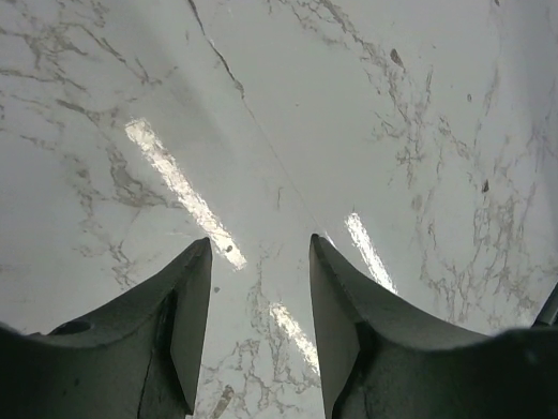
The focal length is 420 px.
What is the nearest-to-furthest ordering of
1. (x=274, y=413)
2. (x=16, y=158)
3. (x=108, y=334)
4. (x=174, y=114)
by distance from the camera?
1. (x=108, y=334)
2. (x=16, y=158)
3. (x=174, y=114)
4. (x=274, y=413)

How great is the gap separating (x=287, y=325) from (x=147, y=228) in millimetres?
113

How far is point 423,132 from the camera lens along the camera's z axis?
30.4cm

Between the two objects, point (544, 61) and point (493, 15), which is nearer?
point (493, 15)

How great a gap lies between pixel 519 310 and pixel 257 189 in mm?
386

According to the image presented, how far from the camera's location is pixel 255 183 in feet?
0.738

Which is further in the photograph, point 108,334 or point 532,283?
point 532,283

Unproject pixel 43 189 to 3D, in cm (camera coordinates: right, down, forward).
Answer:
(-9.5, -0.8, 16.4)

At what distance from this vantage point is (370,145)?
10.75 inches

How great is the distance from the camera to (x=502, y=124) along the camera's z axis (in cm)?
37.1

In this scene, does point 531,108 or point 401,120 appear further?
point 531,108

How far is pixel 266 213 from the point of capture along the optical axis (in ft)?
0.766

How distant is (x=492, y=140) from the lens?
0.365 m

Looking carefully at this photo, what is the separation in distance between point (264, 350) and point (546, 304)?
0.420 metres

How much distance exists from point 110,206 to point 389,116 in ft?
0.612

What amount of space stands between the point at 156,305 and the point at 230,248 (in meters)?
0.137

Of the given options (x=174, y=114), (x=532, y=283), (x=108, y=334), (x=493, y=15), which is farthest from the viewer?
(x=532, y=283)

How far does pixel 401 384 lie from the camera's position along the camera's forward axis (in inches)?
2.10

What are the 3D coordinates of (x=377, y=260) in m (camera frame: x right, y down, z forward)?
(0.069, 0.036, 0.300)

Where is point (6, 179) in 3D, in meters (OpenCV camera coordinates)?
(-0.104, -0.011, 0.155)

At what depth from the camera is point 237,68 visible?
0.205 meters

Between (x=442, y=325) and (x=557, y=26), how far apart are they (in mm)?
441

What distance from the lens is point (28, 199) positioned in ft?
0.529
